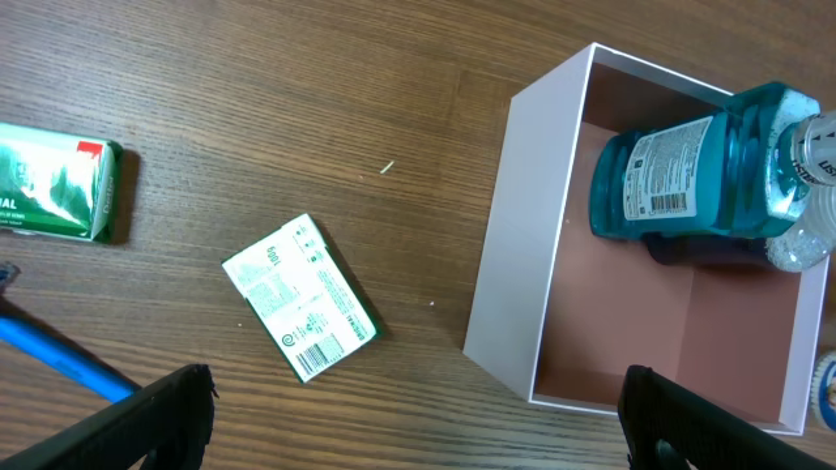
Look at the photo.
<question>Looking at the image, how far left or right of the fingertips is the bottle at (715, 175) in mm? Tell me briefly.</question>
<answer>For the bottle at (715, 175): 157 mm right.</answer>
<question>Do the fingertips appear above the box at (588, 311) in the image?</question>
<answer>No.</answer>
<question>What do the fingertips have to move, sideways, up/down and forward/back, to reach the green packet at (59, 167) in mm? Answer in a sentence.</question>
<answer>Head 186 mm left, 8 mm up and 140 mm forward.</answer>
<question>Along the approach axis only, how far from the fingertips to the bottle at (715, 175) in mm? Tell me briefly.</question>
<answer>Roughly 143 mm ahead of the tips.</answer>
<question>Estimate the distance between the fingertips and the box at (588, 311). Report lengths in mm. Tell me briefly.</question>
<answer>Around 264 mm to the box at (588, 311).</answer>
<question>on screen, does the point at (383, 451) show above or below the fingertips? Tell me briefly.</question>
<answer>In the camera image, the point at (383, 451) is below the fingertips.</answer>
